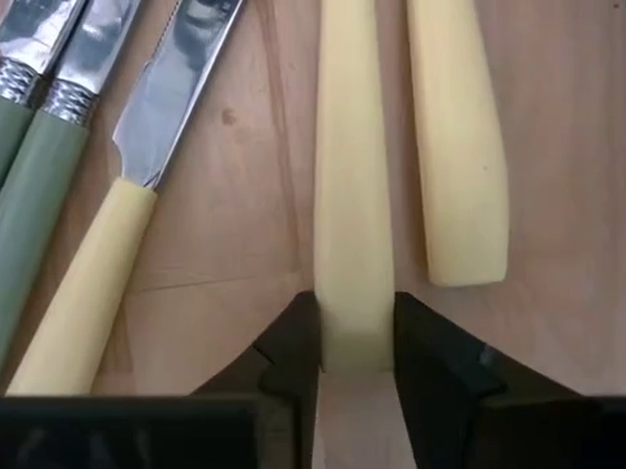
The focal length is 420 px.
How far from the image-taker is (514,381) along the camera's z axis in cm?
6.1

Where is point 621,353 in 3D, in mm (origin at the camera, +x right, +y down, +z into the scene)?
(73, 28, 98)

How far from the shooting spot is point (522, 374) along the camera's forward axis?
64 mm

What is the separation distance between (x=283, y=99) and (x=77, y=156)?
0.049m

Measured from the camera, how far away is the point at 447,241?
94mm

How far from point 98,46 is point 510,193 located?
0.331 ft

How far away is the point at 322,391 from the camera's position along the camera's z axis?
3.90 inches

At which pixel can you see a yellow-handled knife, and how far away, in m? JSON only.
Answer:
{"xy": [354, 170], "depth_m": 0.095}

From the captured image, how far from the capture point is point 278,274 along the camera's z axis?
0.098m

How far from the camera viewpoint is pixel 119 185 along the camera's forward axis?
0.091 metres

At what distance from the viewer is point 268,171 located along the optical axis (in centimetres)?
9.9

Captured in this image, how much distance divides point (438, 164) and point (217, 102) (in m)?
0.053

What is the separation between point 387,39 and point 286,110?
1.17 inches

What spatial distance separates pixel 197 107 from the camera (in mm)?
96

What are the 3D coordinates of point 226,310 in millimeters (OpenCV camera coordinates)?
(-20, 18, 97)
